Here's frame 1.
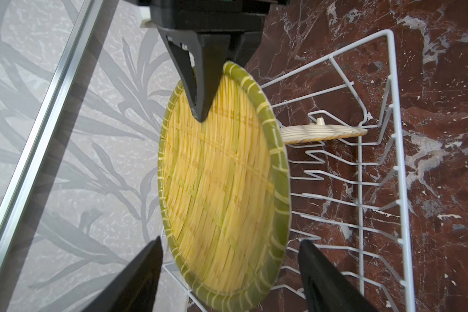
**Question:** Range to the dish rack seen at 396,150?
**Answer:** Roughly 15 cm from the viewpoint.

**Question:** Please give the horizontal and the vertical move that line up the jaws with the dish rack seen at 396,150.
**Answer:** Just 14 cm right and 1 cm up.

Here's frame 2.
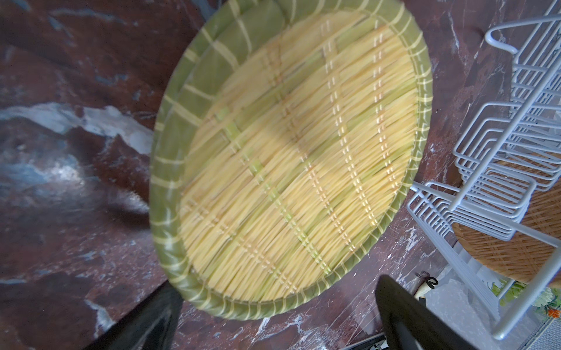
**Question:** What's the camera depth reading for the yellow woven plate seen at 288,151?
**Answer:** Depth: 11 cm.

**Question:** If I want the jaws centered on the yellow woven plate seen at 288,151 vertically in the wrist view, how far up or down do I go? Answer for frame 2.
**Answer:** 5 cm up in the wrist view.

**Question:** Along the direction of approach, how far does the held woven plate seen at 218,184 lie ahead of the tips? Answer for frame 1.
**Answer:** Roughly 6 cm.

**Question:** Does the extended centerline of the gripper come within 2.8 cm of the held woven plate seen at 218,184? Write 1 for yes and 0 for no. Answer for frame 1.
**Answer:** 1

